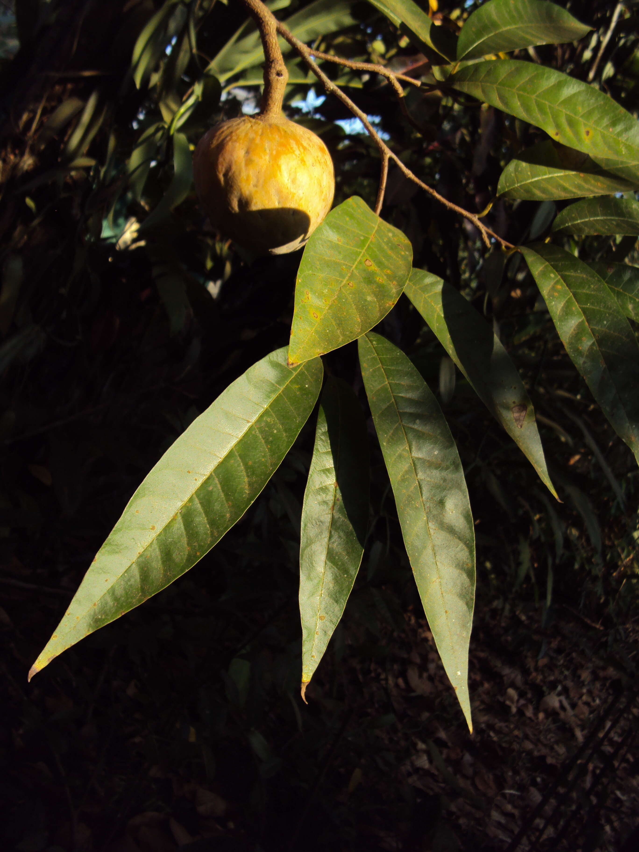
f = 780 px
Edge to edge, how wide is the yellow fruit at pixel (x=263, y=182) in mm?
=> The yellow fruit at pixel (x=263, y=182): about 66 mm.
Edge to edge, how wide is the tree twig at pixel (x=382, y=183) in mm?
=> The tree twig at pixel (x=382, y=183): about 3 mm.
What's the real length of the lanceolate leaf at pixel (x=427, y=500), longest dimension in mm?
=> Maybe 166 mm.
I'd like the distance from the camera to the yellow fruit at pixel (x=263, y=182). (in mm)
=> Looks like 380 mm.
